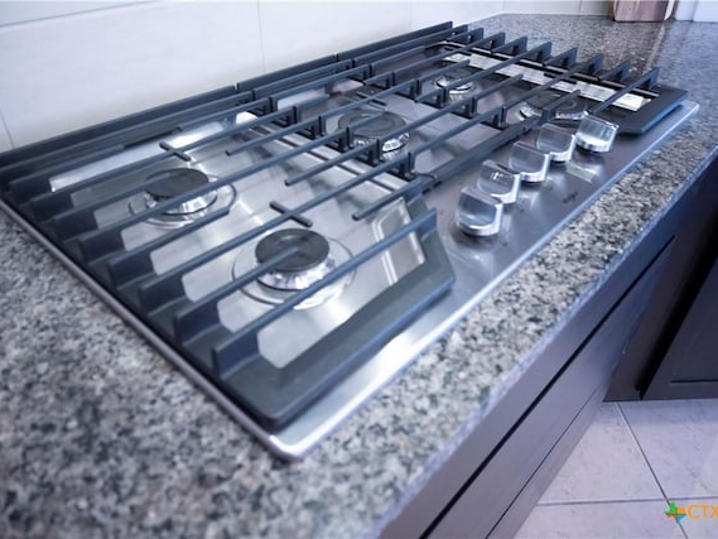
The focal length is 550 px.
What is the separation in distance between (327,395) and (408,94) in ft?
1.88

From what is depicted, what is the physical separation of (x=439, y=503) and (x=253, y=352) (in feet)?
0.88

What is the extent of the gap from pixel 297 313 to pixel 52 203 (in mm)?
287

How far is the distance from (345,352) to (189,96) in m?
0.60

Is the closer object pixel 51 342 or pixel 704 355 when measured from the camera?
pixel 51 342

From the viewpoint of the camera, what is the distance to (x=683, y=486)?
1.34m

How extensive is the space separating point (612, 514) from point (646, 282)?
2.26 feet

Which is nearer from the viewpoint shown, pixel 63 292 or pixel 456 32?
pixel 63 292

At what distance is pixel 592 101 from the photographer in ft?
2.85

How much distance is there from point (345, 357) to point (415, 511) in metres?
0.18

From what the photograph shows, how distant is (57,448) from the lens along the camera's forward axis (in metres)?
0.39

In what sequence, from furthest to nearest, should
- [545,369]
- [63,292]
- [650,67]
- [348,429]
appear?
[650,67] → [545,369] → [63,292] → [348,429]

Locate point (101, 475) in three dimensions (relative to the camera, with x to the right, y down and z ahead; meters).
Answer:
(-0.17, 0.14, 0.37)

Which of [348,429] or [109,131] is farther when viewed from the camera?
[109,131]

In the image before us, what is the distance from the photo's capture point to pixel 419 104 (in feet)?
2.81

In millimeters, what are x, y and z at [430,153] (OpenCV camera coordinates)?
(97, -156, 737)

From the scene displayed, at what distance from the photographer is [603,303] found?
0.72m

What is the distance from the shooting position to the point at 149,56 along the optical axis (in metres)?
0.80

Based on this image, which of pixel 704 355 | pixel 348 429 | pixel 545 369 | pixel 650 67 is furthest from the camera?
pixel 704 355

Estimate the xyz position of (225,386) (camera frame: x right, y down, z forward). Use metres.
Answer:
(-0.10, 0.09, 0.41)

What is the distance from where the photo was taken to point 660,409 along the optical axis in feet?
4.95

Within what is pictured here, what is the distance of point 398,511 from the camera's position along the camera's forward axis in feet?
1.25

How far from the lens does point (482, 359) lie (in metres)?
0.46
